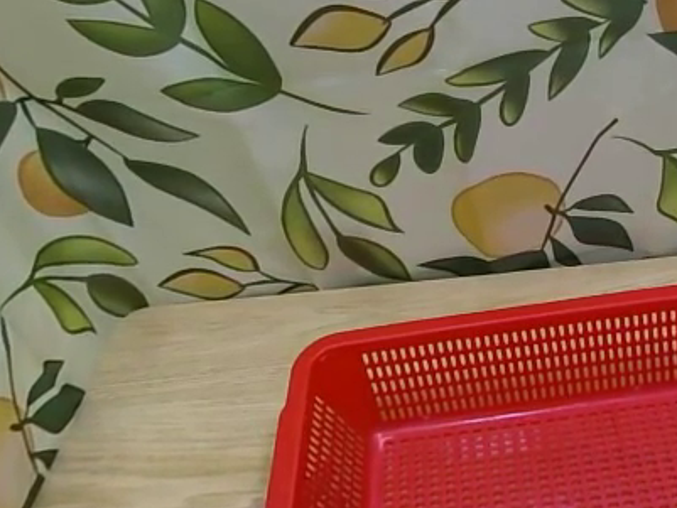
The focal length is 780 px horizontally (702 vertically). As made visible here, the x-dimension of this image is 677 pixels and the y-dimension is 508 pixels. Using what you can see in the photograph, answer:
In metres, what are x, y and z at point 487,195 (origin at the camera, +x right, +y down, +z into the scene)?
(0.134, -0.058, 0.707)

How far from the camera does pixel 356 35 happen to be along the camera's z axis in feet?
1.904

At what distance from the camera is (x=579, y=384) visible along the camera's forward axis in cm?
65.1

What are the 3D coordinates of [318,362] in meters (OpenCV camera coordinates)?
(-0.012, 0.090, 0.634)

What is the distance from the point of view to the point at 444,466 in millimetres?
653

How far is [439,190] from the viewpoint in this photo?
709 mm

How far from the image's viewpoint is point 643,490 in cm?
58.5

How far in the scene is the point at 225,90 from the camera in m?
0.645

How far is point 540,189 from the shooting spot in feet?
2.301

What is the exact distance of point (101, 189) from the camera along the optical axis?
2.491 feet

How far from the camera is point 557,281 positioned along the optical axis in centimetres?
76.1

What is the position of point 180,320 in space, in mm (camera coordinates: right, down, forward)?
(-150, 69, 854)
